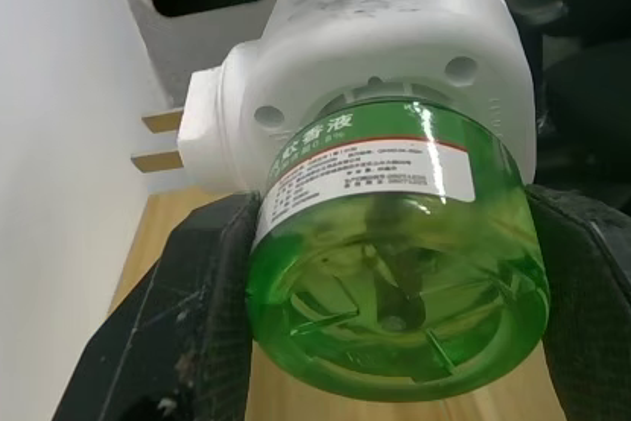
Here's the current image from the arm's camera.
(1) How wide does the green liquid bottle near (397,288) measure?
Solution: 0.036 m
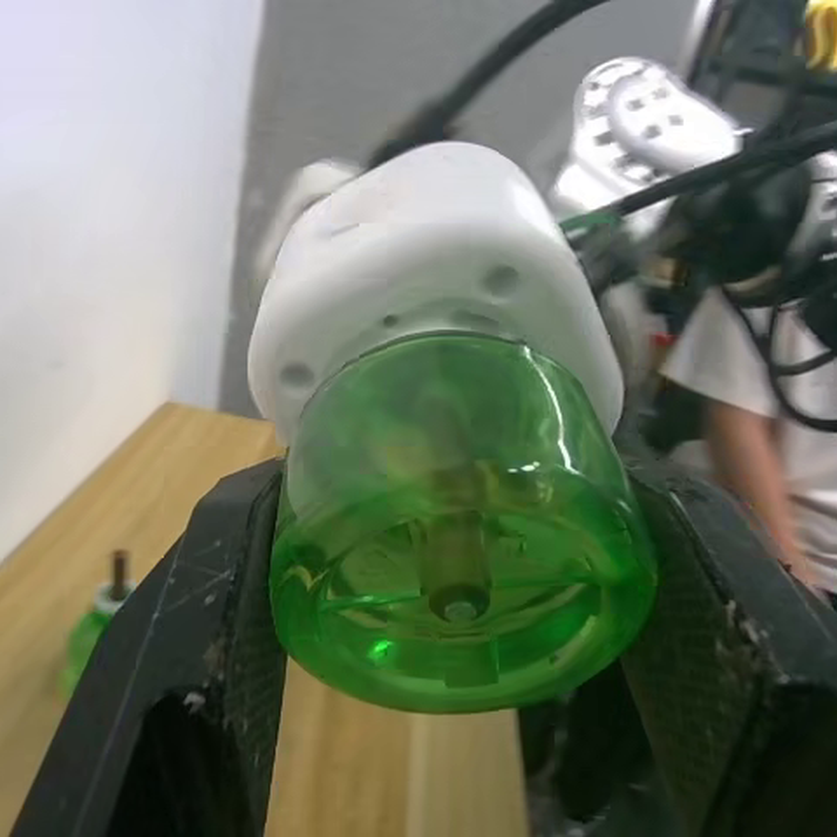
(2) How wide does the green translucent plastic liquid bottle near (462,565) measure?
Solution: 0.038 m
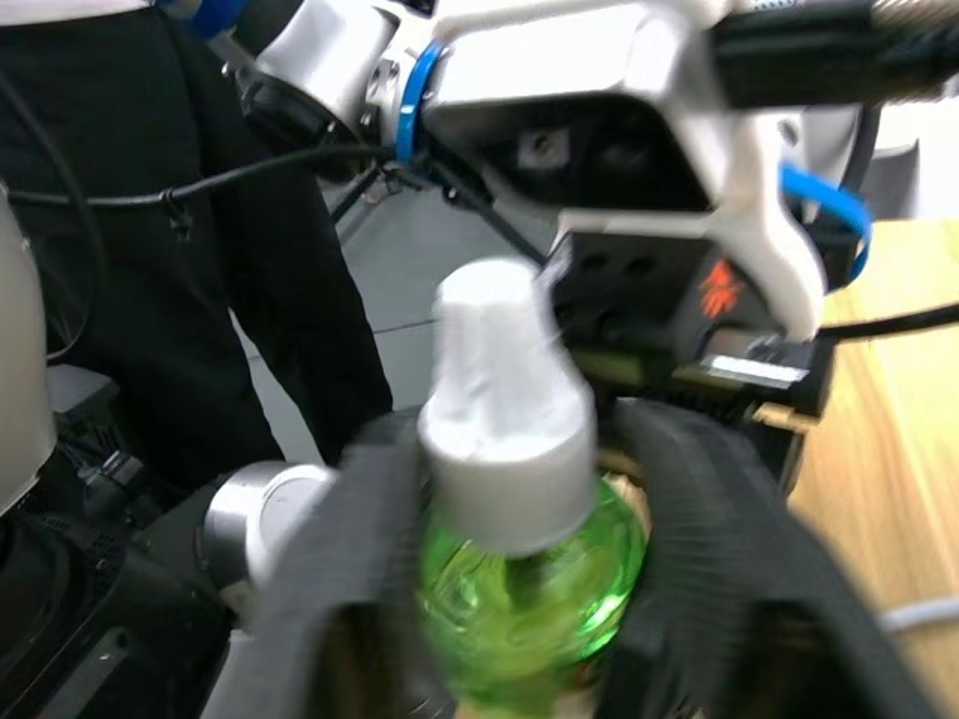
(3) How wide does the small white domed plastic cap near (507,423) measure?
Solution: 0.028 m
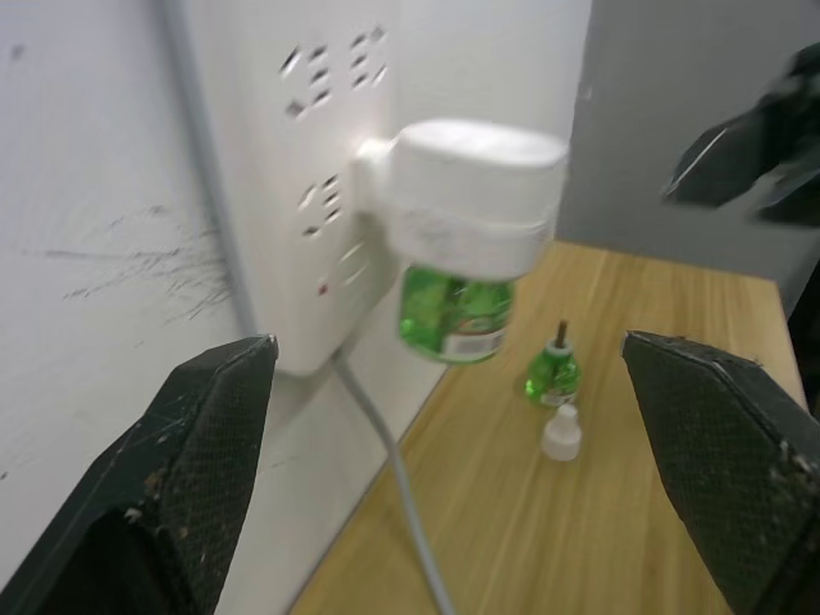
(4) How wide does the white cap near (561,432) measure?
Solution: 0.026 m
